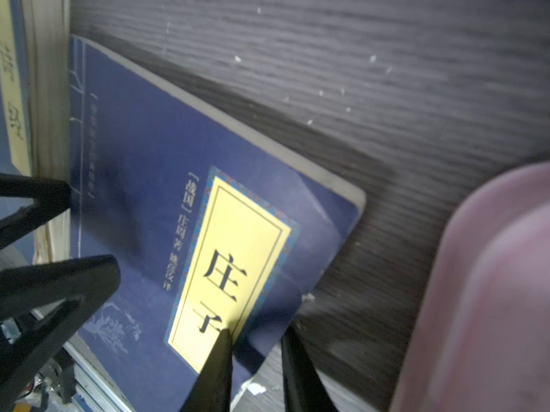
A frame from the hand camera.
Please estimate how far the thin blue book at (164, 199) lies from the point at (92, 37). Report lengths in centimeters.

~7.9 cm

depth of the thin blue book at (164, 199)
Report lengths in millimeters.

Around 92 mm.

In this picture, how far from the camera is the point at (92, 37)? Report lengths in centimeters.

It's about 10.0 cm away.

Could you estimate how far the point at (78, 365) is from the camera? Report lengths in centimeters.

Approximately 20.8 cm.

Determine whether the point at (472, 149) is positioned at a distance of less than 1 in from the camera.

No.

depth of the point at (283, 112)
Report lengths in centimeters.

I'd estimate 7.4 cm.

